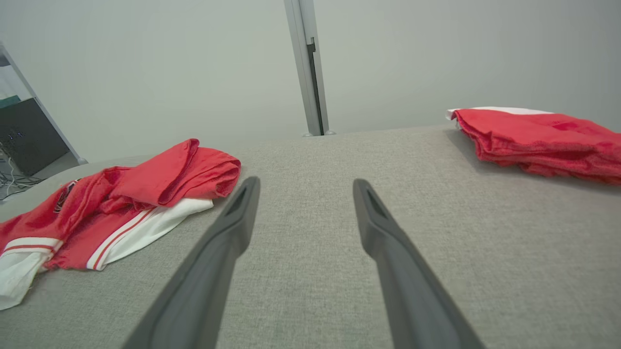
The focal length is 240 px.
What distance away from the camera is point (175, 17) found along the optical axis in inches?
23.72

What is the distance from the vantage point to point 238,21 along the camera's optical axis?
58.7cm

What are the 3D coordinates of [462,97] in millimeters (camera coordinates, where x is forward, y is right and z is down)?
(606, 397, -192)

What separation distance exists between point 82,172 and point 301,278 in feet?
1.900

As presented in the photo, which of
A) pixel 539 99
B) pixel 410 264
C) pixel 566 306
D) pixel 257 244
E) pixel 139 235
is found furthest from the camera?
pixel 539 99

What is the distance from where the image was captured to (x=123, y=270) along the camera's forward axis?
225 mm

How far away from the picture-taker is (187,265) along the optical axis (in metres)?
0.065

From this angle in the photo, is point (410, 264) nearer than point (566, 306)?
Yes

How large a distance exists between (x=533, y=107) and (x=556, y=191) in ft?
1.745

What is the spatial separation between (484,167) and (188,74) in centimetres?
74.2

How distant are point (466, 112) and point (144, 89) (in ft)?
2.803

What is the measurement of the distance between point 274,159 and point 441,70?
49.6 cm

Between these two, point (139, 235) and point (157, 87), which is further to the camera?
point (157, 87)

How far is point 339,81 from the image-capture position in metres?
0.632

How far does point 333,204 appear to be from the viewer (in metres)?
0.251

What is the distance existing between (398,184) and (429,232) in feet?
0.227

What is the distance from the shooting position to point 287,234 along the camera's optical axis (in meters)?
0.227

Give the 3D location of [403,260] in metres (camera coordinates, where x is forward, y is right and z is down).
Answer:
(0.070, 0.028, 0.026)

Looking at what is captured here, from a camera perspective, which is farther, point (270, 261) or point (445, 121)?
point (445, 121)

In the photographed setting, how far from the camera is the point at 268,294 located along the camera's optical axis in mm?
183

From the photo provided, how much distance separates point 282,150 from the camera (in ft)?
1.291

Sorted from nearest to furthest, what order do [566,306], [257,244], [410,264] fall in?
[410,264]
[566,306]
[257,244]

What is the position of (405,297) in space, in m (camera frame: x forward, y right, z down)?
(0.062, 0.025, 0.033)
